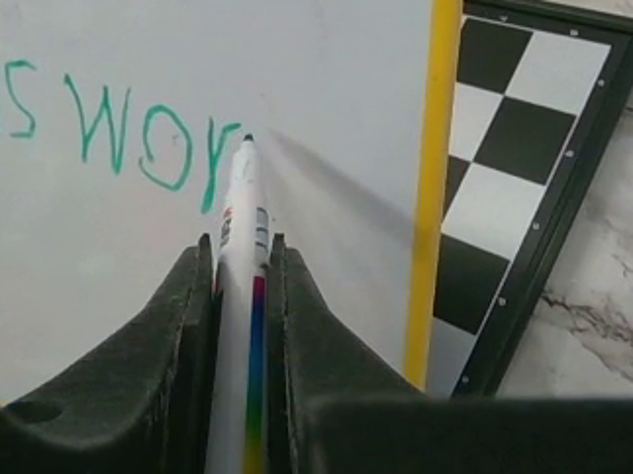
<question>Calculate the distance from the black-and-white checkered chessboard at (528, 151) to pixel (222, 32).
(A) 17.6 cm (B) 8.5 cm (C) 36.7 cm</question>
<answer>A</answer>
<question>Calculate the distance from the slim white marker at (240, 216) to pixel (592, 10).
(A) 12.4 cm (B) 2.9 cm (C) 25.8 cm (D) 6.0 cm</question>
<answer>C</answer>
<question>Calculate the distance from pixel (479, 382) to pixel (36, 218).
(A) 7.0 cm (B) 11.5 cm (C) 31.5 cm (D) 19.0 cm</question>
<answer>D</answer>
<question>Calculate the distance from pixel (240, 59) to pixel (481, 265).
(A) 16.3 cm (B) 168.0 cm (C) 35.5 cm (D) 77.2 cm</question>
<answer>A</answer>
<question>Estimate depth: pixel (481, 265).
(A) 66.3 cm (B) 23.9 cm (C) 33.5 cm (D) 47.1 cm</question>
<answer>C</answer>
